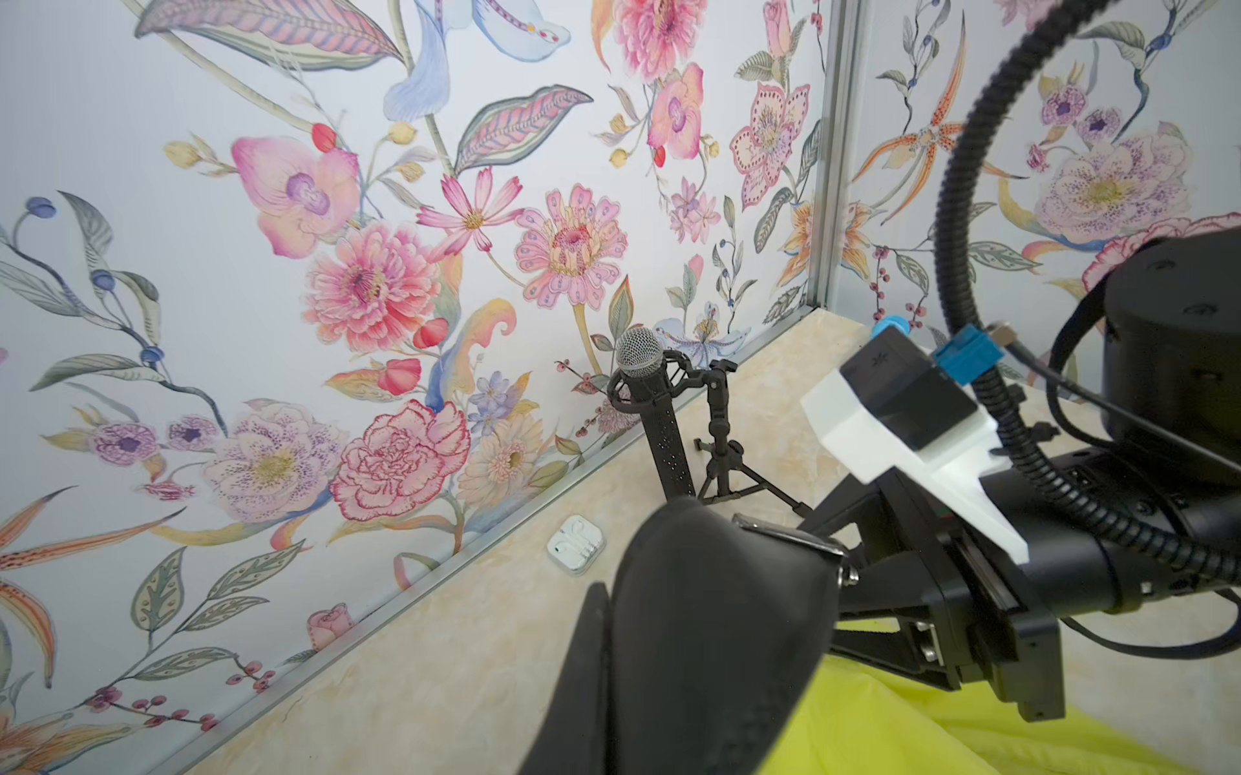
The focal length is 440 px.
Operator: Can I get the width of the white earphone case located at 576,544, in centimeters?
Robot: 6.0
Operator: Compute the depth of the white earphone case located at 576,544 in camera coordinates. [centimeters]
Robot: 53.0
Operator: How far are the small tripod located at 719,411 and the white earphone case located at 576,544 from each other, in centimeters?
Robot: 23.8
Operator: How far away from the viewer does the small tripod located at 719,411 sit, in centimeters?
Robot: 44.1
